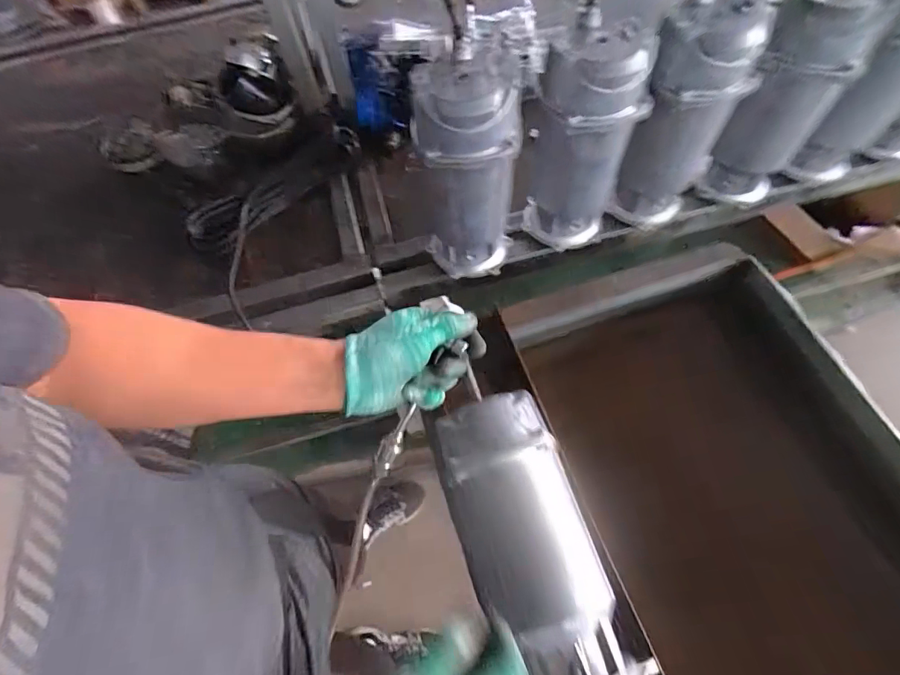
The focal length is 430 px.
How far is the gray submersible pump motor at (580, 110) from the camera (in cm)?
62.5
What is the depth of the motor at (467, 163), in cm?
60.8
